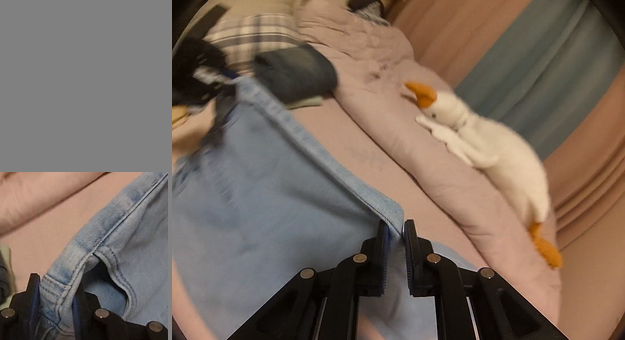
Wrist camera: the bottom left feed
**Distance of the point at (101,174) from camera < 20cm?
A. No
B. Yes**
A. No

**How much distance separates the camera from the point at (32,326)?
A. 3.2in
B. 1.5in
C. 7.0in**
A. 3.2in

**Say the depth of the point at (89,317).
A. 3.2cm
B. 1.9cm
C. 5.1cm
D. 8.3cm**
D. 8.3cm

